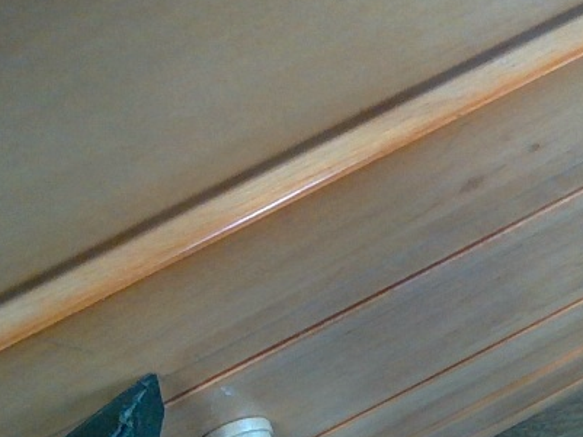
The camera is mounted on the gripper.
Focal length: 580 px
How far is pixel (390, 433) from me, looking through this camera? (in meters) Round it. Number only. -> 0.20
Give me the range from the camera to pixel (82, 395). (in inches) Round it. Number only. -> 4
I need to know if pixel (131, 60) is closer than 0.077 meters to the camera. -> yep
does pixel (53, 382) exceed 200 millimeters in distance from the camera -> nope
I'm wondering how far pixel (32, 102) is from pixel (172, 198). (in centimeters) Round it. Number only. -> 2
